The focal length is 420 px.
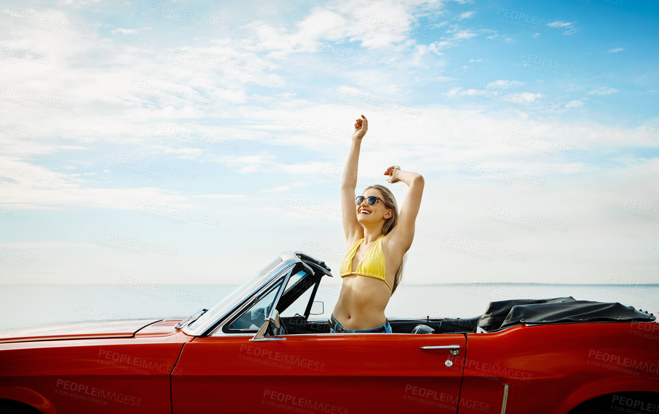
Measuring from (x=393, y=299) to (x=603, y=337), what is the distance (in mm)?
15966

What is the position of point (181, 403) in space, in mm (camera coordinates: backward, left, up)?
(-2398, 848, -1125)

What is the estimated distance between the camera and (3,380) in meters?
2.38

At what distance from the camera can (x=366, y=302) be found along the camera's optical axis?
3084 millimetres

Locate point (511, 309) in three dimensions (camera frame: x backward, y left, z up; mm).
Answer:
(-2969, -1288, -727)

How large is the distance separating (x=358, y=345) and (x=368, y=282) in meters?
0.73

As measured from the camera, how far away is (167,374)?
242cm

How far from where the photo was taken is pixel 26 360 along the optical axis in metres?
2.44

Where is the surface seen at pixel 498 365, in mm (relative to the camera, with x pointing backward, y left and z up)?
(-2436, -986, -921)

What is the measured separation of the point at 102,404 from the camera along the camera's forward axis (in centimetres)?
240

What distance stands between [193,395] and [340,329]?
3.65 feet

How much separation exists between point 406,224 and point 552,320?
115cm

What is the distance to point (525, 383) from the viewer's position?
7.91 ft

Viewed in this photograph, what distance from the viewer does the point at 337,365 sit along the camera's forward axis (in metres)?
2.43

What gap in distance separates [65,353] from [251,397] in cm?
114

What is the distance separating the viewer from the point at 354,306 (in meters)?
3.11

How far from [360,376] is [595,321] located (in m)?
1.52

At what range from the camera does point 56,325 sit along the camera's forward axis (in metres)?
3.28
